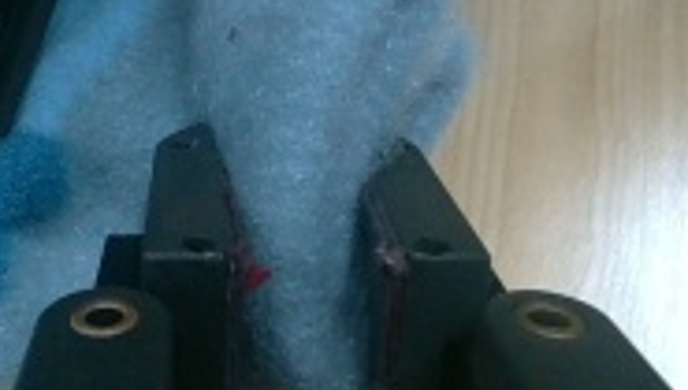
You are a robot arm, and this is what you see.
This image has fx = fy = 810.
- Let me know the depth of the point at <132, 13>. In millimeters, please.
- approx. 115 millimeters
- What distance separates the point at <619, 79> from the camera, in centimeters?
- approx. 23.0 centimeters
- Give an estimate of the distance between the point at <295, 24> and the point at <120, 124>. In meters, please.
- approx. 0.030 meters
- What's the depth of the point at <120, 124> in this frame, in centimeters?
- approx. 11.0 centimeters
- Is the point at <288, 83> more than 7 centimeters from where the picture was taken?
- yes
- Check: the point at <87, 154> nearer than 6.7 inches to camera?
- yes
